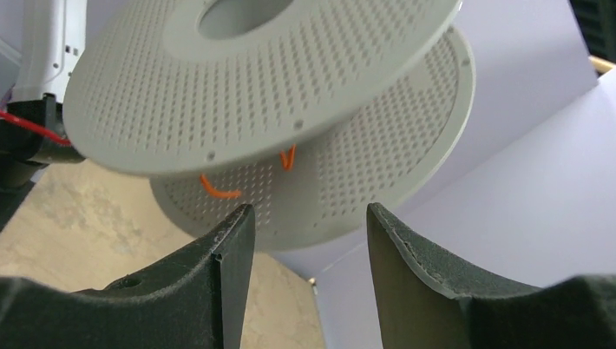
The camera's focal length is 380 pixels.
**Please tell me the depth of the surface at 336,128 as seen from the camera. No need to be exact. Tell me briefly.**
The surface at 336,128 has a depth from the camera of 20 cm.

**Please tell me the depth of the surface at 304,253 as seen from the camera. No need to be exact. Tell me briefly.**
The surface at 304,253 has a depth from the camera of 108 cm.

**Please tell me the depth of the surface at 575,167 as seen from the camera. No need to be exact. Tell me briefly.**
The surface at 575,167 has a depth from the camera of 85 cm.

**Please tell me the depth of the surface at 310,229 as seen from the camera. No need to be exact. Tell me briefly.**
The surface at 310,229 has a depth from the camera of 17 cm.

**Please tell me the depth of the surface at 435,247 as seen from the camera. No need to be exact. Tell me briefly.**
The surface at 435,247 has a depth from the camera of 10 cm.

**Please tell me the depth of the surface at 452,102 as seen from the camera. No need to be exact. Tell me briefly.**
The surface at 452,102 has a depth from the camera of 18 cm.

